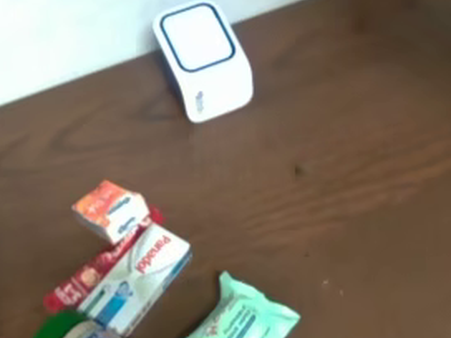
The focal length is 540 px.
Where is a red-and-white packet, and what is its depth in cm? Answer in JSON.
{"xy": [68, 294], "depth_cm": 54.3}
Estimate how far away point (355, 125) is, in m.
0.646
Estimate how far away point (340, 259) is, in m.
0.551
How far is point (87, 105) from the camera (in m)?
0.702
